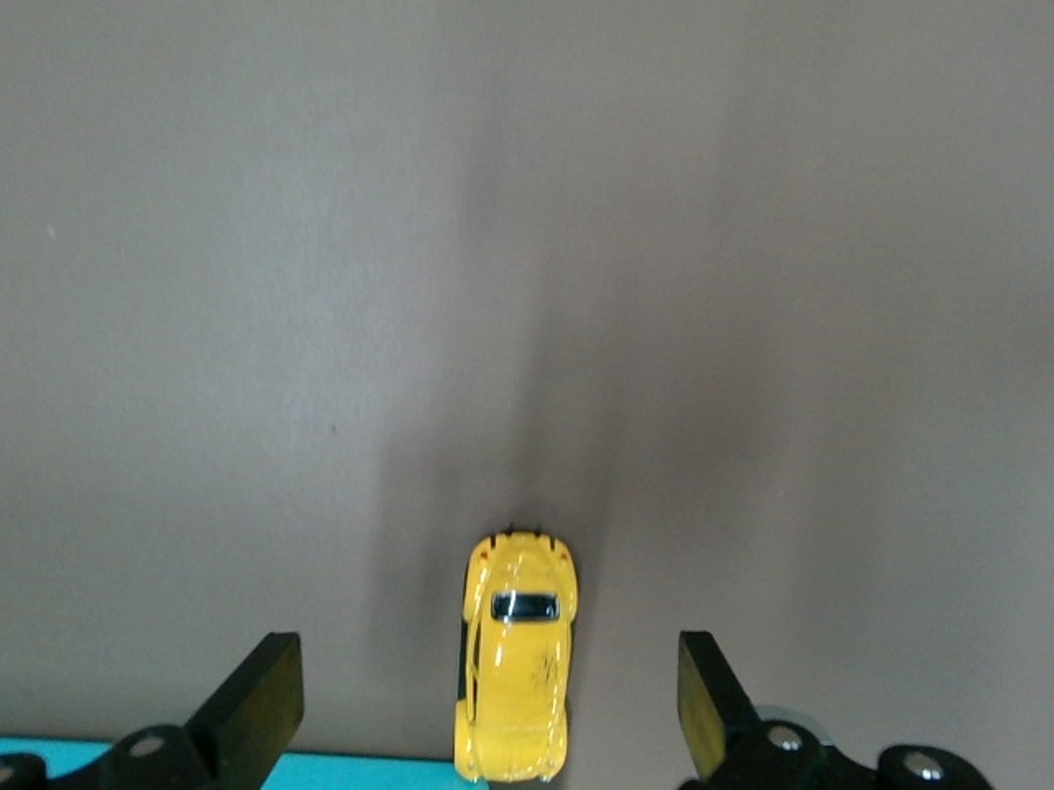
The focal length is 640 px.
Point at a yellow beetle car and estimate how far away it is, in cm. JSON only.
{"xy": [521, 583], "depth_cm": 25.2}
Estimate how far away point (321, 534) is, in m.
0.265
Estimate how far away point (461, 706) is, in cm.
26.0
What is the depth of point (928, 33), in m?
0.273
